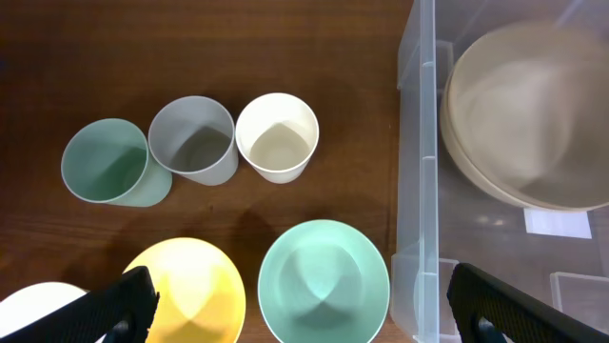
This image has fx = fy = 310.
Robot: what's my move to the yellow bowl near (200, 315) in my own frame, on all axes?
left by 10.6 cm / down by 19.5 cm / forward by 14.4 cm
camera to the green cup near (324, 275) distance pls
32.6 cm
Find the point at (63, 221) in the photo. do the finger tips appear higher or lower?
lower
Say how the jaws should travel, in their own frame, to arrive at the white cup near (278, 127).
left by 3.0 cm / down by 3.5 cm / forward by 26.3 cm
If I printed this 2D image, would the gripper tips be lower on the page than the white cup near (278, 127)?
yes
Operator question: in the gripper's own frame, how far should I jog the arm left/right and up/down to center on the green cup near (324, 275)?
right by 2.1 cm / down by 16.9 cm
